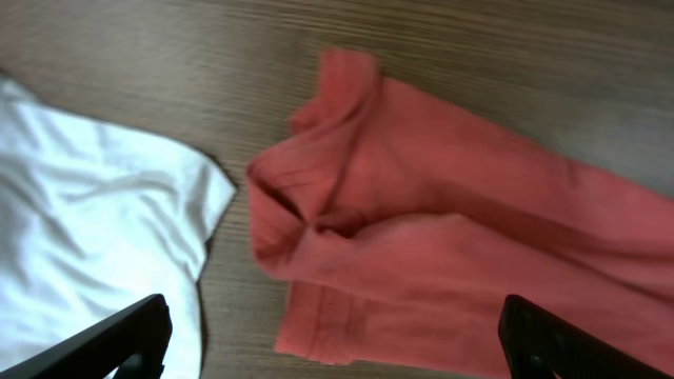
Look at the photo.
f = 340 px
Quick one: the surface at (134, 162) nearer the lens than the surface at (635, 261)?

Yes

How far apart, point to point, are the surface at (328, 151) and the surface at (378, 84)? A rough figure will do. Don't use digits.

Four centimetres

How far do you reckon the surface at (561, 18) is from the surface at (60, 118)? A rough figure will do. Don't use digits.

Twenty-three centimetres

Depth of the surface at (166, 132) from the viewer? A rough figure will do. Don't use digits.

Sixteen centimetres

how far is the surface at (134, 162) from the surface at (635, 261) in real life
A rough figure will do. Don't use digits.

Twenty-seven centimetres

